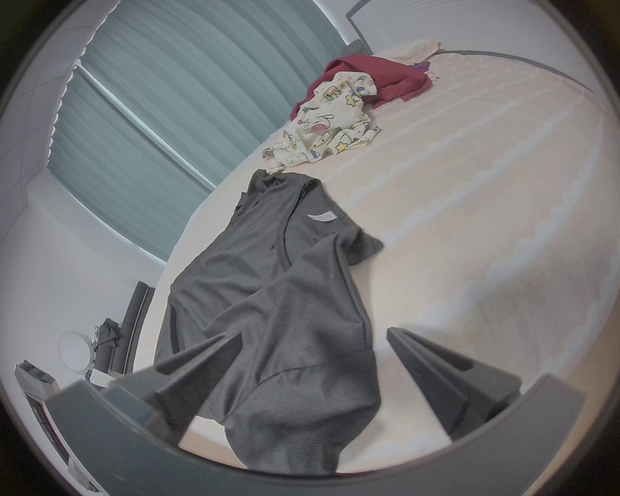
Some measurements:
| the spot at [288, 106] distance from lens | 1172 mm. |
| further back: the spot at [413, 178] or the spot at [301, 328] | The spot at [413, 178]. |
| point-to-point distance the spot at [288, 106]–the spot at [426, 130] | 1477 mm. |
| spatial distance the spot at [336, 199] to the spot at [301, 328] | 160 mm. |
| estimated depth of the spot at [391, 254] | 134 mm. |
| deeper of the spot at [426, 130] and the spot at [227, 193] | The spot at [227, 193]. |
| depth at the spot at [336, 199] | 215 mm. |
